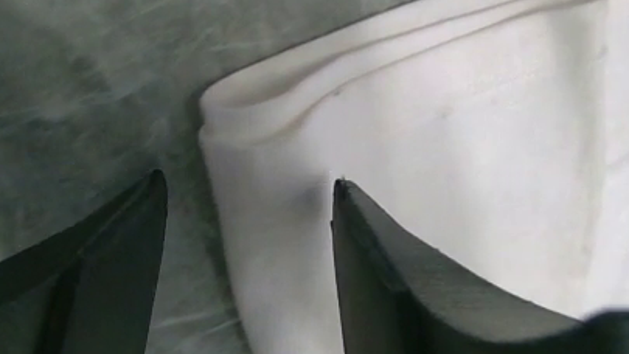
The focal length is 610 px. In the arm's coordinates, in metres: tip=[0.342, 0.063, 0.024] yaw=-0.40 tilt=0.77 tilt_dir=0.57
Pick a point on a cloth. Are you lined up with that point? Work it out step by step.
Cloth: at (558, 115)
Going straight down, the gripper lands at: (247, 191)
Error right in the image ~ 0.107 m
Error up in the image ~ 0.007 m
Image right, in the arm's axes = (cos(yaw), sin(yaw)) = (cos(-0.40), sin(-0.40)) = (0.921, -0.389)
Image up, in the arm's axes = (-sin(yaw), cos(yaw)) = (0.389, 0.921)
Move = error right * image right + error up * image up = 0.107 * (0.921, -0.389) + 0.007 * (0.389, 0.921) = (0.101, -0.035) m
New position = tip + move = (0.342, 0.063) + (0.101, -0.035) = (0.443, 0.028) m
Distance to move = sqrt(0.101**2 + (-0.035)**2) = 0.107 m
Lined up (within 0.02 m)? 0.107 >= 0.02, so no
